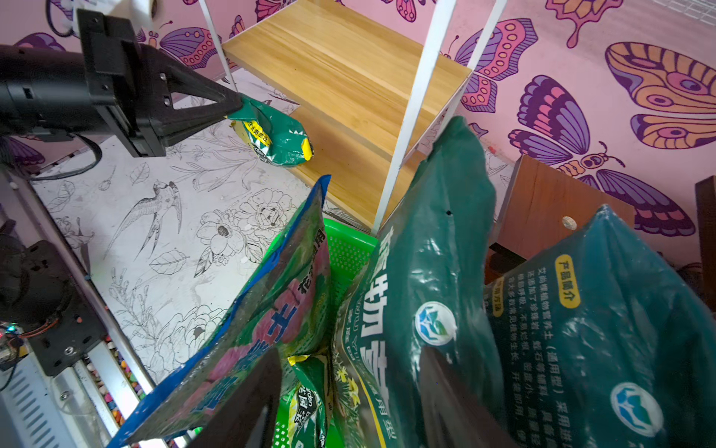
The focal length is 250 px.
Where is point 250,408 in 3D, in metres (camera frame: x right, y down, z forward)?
(-0.026, 0.046, 0.065)

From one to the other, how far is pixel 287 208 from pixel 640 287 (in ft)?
1.46

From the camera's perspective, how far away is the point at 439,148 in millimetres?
148

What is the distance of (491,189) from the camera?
0.405 feet

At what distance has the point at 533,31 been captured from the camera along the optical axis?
436 mm

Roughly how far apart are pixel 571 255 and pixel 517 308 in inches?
1.76

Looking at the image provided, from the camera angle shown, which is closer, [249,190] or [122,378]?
[122,378]

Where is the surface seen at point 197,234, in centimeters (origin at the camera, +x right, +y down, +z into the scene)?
(-27.1, 2.4, 44.2)

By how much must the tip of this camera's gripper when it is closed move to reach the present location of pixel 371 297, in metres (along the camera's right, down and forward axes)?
(0.013, -0.004, 0.069)

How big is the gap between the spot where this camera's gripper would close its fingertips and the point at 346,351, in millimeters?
110

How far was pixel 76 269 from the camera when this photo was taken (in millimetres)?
401

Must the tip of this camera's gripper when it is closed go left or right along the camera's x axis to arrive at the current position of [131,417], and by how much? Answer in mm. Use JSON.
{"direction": "left", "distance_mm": 121}

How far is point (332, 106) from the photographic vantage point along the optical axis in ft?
1.00

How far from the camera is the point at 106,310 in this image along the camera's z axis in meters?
0.38

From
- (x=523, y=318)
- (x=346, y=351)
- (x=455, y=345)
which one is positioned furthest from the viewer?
(x=346, y=351)

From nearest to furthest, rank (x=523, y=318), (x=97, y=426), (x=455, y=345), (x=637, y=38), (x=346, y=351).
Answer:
(x=455, y=345), (x=523, y=318), (x=346, y=351), (x=97, y=426), (x=637, y=38)

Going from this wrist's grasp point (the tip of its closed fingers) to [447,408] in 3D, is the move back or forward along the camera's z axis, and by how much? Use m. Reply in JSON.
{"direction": "back", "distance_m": 0.028}

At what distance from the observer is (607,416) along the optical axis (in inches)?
4.60

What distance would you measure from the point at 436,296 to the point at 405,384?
42 millimetres

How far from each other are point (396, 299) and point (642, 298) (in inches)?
4.71

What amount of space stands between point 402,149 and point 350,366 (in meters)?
0.19

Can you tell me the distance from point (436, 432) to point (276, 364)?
0.171 ft

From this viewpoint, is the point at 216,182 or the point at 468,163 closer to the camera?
the point at 468,163

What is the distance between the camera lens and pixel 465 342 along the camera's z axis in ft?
0.38

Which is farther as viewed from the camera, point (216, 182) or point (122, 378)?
point (216, 182)

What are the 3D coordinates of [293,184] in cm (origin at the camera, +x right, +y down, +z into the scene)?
(-11.5, -6.7, 50.1)

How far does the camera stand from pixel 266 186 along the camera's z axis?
0.49 meters
